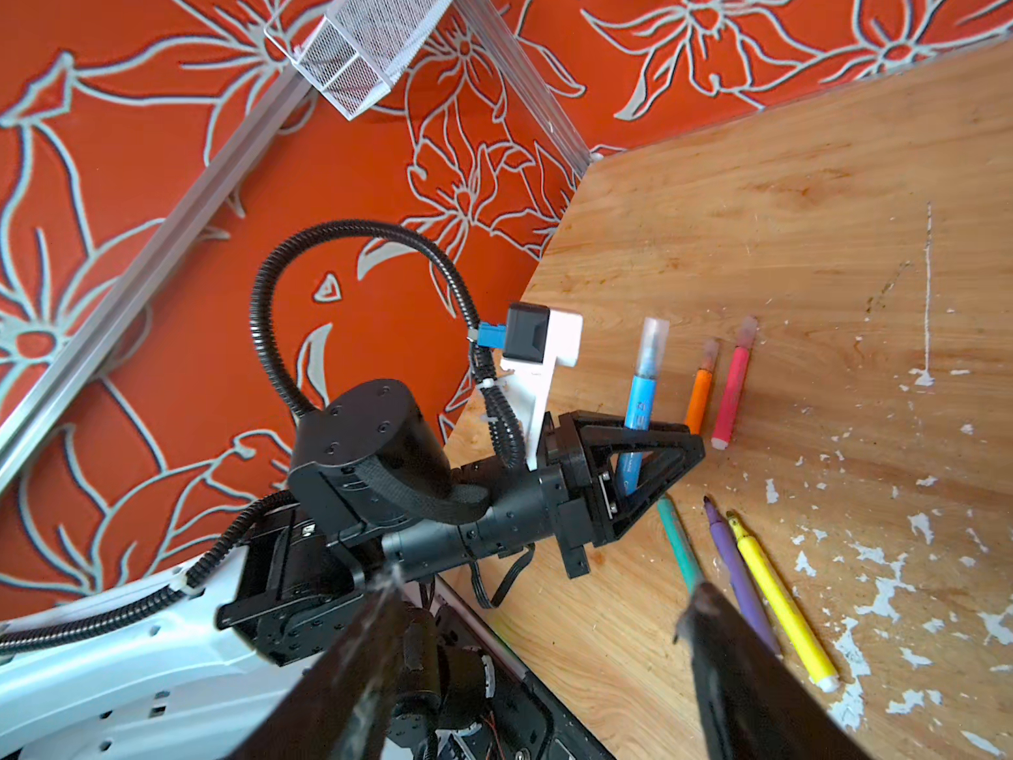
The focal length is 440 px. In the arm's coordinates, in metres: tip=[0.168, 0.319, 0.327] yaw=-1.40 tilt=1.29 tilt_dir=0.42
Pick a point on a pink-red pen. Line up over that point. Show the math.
Pink-red pen: pixel (723, 429)
Spot straight below the gripper: (866, 713)
Gap right in the image ≈ -0.030 m
Gap up in the image ≈ 0.199 m
Image right, in the arm's axes = (cos(yaw), sin(yaw)) = (cos(-1.40), sin(-1.40)) = (0.170, -0.985)
Image up, in the arm's axes = (-sin(yaw), cos(yaw)) = (0.985, 0.170)
Move = gap right × image right + gap up × image up = -0.030 × (0.170, -0.985) + 0.199 × (0.985, 0.170) = (0.191, 0.063) m
New position = tip + move = (0.168, 0.319) + (0.191, 0.063) = (0.359, 0.382) m
Length of the move = √(0.191² + 0.063²) = 0.201 m
Lined up to begin with (within 0.02 m)? 0.201 ≥ 0.02, so no
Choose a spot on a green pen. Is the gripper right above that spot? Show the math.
Green pen: pixel (675, 533)
Spot straight below the gripper: (866, 713)
Gap right in the image ≈ -0.094 m
Gap up in the image ≈ 0.124 m
Image right, in the arm's axes = (cos(yaw), sin(yaw)) = (cos(-1.40), sin(-1.40)) = (0.170, -0.985)
Image up, in the arm's axes = (-sin(yaw), cos(yaw)) = (0.985, 0.170)
Move = gap right × image right + gap up × image up = -0.094 × (0.170, -0.985) + 0.124 × (0.985, 0.170) = (0.106, 0.114) m
New position = tip + move = (0.168, 0.319) + (0.106, 0.114) = (0.274, 0.433) m
Length of the move = √(0.106² + 0.114²) = 0.156 m
Lined up (within 0.02 m)? 0.156 ≥ 0.02, so no
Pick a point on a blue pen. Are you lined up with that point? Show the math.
Blue pen: pixel (636, 397)
Spot straight below the gripper: (866, 713)
Gap right in the image ≈ -0.032 m
Gap up in the image ≈ 0.140 m
Image right, in the arm's axes = (cos(yaw), sin(yaw)) = (cos(-1.40), sin(-1.40)) = (0.170, -0.985)
Image up, in the arm's axes = (-sin(yaw), cos(yaw)) = (0.985, 0.170)
Move = gap right × image right + gap up × image up = -0.032 × (0.170, -0.985) + 0.140 × (0.985, 0.170) = (0.132, 0.055) m
New position = tip + move = (0.168, 0.319) + (0.132, 0.055) = (0.300, 0.374) m
Length of the move = √(0.132² + 0.055²) = 0.143 m
Lined up (within 0.02 m)? 0.143 ≥ 0.02, so no
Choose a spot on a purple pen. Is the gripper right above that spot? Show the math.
Purple pen: pixel (745, 590)
Spot straight below the gripper: (866, 713)
Gap right in the image ≈ -0.048 m
Gap up in the image ≈ 0.072 m
Image right, in the arm's axes = (cos(yaw), sin(yaw)) = (cos(-1.40), sin(-1.40)) = (0.170, -0.985)
Image up, in the arm's axes = (-sin(yaw), cos(yaw)) = (0.985, 0.170)
Move = gap right × image right + gap up × image up = -0.048 × (0.170, -0.985) + 0.072 × (0.985, 0.170) = (0.063, 0.060) m
New position = tip + move = (0.168, 0.319) + (0.063, 0.060) = (0.231, 0.379) m
Length of the move = √(0.063² + 0.060²) = 0.087 m
Lined up (within 0.02 m)? 0.087 ≥ 0.02, so no
